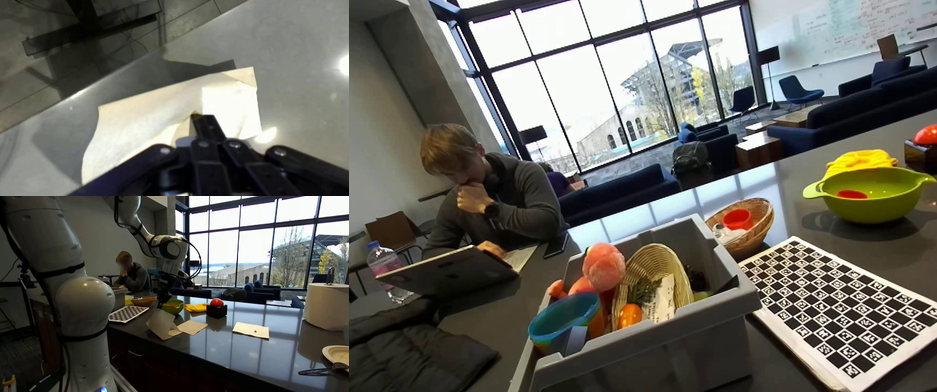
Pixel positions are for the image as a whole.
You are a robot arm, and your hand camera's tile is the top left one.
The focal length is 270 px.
i need the depth for the point at <313, 52>
Use centimetres. Write numbers in words.
Answer: thirty-three centimetres
What's the distance from my viewpoint to the point at <62, 135>? Use centimetres. Write numbers in words.
Answer: twenty-nine centimetres
Which is closer to the camera if you compare the point at <39, 73> and the point at <110, 103>?
Answer: the point at <110, 103>
Give the depth of the point at <84, 49> relative to the camera. Use centimetres. Write numbers in words.
Answer: one hundred nineteen centimetres
